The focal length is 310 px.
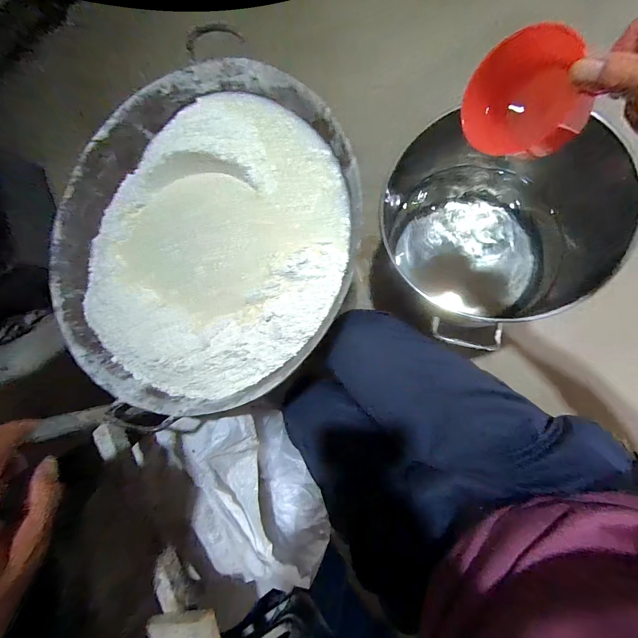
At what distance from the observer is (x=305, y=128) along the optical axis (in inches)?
17.89

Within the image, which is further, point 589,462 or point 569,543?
point 589,462

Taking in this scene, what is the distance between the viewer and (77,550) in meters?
0.43

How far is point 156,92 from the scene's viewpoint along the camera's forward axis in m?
0.52

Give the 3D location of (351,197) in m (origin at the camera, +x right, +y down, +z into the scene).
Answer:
(0.043, -0.163, 0.414)

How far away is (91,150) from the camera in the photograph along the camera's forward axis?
548mm

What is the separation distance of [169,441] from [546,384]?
0.81 m

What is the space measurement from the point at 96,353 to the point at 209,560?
391 millimetres

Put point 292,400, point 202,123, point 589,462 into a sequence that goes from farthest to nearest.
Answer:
point 292,400 > point 202,123 > point 589,462

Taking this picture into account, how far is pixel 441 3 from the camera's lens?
0.94m

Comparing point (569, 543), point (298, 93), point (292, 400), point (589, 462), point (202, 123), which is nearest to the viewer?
point (569, 543)

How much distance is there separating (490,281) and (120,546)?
89.7 centimetres

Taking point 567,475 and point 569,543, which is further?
point 567,475

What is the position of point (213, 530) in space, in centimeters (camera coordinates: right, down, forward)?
(-17.8, 35.7, 52.4)

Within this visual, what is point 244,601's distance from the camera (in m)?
0.57

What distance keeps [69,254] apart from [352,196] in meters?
0.51

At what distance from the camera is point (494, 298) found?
29.58 inches

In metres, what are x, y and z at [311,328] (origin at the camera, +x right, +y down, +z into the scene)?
(-0.010, 0.013, 0.416)

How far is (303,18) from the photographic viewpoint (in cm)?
100.7

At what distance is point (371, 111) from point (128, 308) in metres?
1.10

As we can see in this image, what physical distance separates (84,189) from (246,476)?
1.905ft

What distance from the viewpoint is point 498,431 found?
41.4 centimetres

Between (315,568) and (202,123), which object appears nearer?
(202,123)
